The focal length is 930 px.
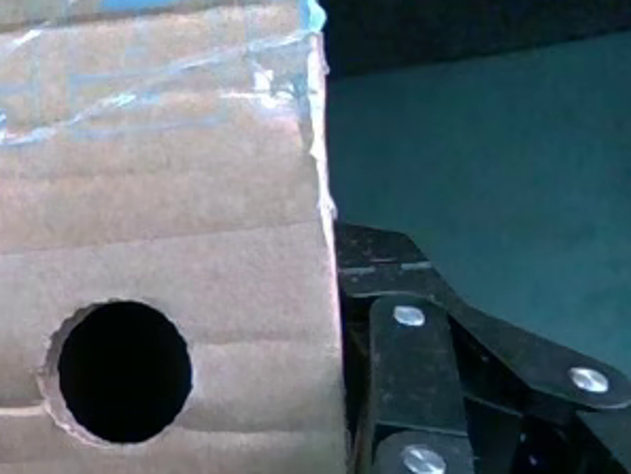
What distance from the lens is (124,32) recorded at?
0.429 ft

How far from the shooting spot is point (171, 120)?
0.426ft

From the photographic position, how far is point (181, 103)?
0.130 m

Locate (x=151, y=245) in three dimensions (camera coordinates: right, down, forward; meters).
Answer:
(-0.023, 0.001, 0.128)

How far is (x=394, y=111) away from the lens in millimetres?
389

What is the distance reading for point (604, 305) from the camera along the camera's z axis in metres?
0.371

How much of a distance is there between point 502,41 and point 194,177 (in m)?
0.269

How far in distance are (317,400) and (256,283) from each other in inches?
0.68

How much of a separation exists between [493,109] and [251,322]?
10.87 inches

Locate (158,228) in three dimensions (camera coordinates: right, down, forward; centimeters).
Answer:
(-2.2, -0.1, 12.8)

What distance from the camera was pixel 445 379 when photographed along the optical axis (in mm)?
114

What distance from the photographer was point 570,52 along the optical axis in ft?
1.262

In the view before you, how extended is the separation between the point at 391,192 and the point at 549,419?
270 millimetres

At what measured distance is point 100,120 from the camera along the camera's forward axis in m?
0.130

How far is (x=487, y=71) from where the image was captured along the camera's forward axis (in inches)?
15.24

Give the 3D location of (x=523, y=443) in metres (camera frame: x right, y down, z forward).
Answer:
(0.024, 0.025, 0.121)
